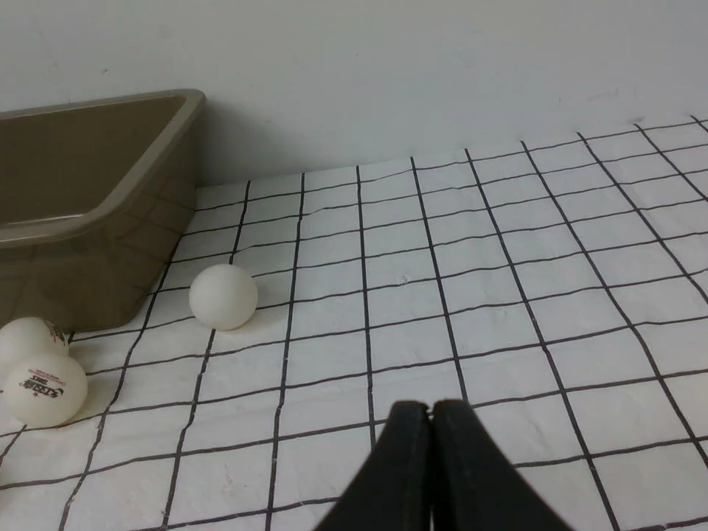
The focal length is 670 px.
Query: Would you mind estimating how wide the plain white table tennis ball at (222, 293) is?
(1) 0.040 m
(2) 0.062 m
(3) 0.025 m
Result: 1
Query: Tell me the distance from the viewpoint to the plain white table tennis ball at (222, 293).
(1) 0.397 m
(2) 1.742 m
(3) 0.832 m
Result: 1
